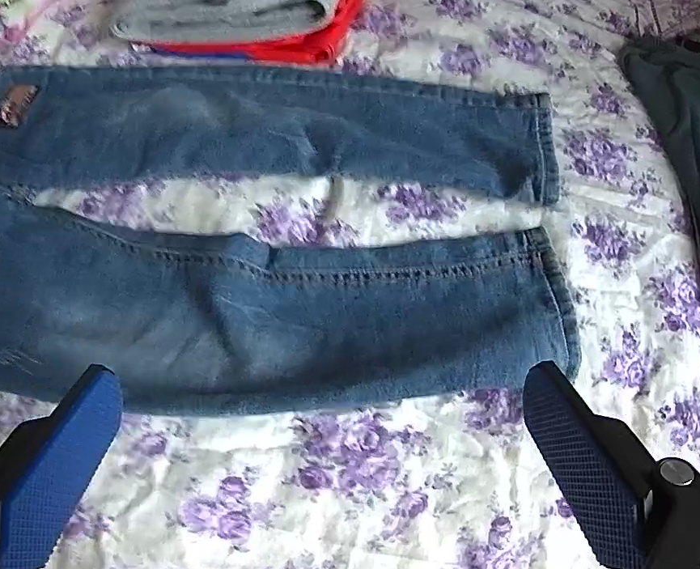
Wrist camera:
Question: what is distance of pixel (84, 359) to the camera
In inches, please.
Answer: Its depth is about 11.7 inches.

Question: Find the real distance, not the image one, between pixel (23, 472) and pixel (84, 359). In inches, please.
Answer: Somewhere around 10.1 inches.

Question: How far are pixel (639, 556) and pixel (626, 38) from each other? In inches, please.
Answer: About 24.5 inches.

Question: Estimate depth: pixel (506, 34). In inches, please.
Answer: It's about 18.7 inches away.

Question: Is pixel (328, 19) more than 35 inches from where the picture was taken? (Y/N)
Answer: N

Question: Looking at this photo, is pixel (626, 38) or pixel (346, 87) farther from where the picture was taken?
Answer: That's pixel (626, 38).

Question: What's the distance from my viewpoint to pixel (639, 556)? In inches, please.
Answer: I'd estimate 2.5 inches.

